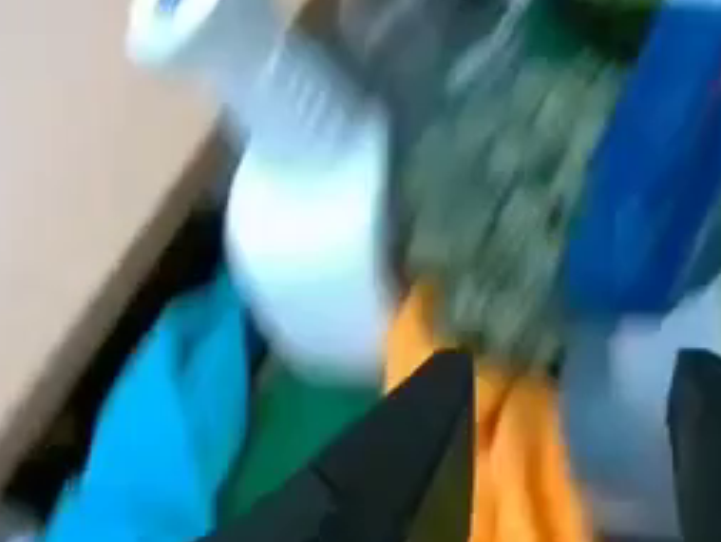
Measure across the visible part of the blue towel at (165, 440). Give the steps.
Real span ~ 7.7 cm
Endpoints: (103, 410), (229, 471)
Span in pixels = sqrt((229 - 103)**2 + (471 - 410)**2) = 140 px
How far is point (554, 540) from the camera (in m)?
0.376
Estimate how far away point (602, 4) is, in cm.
47.9
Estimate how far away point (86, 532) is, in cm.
44.5
